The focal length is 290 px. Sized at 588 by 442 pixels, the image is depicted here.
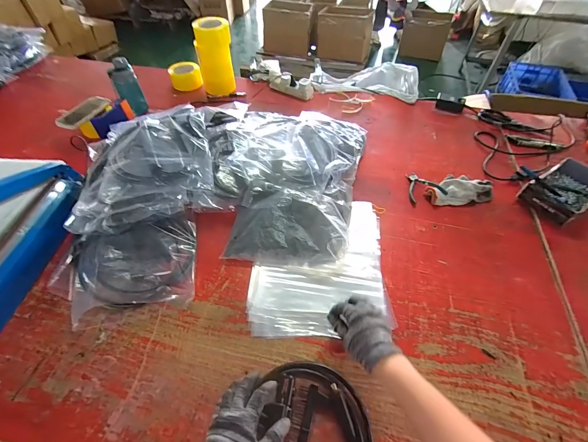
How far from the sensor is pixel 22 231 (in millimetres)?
611

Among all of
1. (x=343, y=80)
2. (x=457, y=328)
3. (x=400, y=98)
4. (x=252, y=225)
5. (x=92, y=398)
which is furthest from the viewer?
(x=343, y=80)

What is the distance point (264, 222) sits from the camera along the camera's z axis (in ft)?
2.160

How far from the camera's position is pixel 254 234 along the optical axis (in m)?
0.649

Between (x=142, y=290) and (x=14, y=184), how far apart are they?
0.343 m

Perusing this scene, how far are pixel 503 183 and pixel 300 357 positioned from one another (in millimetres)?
711

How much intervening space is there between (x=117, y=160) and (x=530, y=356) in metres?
0.947

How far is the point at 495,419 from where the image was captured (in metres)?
0.455

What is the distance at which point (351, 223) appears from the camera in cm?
70.8

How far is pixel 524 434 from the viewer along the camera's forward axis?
443mm

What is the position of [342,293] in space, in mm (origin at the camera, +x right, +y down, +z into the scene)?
(101, 150, 600)

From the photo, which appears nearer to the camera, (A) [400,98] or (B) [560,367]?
(B) [560,367]

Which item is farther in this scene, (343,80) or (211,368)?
(343,80)

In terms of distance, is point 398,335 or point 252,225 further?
point 252,225

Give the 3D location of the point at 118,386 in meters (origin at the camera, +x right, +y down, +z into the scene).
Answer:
(-0.299, 0.282, 0.491)

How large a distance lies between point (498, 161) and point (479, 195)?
0.209 m

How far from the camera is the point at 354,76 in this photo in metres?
1.345

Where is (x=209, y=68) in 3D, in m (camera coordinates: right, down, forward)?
(-0.310, -0.559, 1.053)

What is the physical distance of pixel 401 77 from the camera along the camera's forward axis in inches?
45.77

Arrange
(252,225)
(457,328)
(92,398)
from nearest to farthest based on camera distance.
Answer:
(92,398), (457,328), (252,225)

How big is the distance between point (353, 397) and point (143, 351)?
0.381 meters

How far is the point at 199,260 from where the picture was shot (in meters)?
0.655

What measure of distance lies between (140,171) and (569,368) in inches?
36.81
